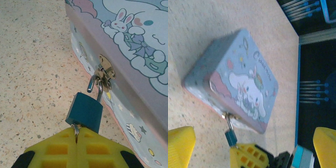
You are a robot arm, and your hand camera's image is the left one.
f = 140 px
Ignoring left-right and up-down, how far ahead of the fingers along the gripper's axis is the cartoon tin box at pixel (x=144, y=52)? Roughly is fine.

Around 3 centimeters to go.

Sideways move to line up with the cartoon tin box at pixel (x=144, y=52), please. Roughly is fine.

Just about 5 centimeters to the right.

